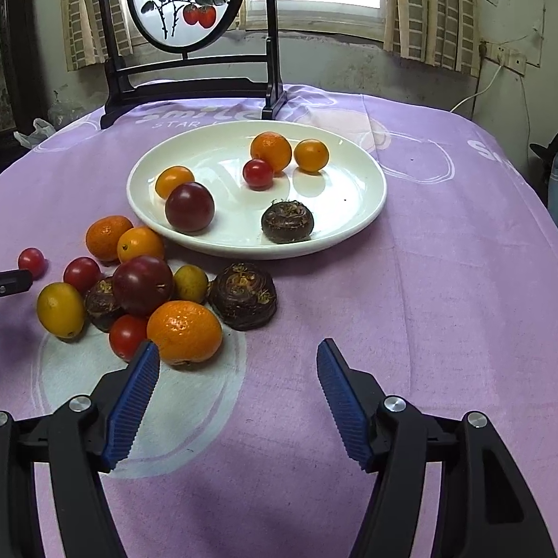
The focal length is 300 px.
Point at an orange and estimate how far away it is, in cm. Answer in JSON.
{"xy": [184, 330], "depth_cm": 15.7}
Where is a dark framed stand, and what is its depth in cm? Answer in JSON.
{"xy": [127, 97], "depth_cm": 55.6}
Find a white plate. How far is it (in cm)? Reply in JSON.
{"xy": [345, 197], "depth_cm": 28.5}
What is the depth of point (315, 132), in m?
0.35
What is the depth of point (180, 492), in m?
0.12
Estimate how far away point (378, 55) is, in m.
0.80
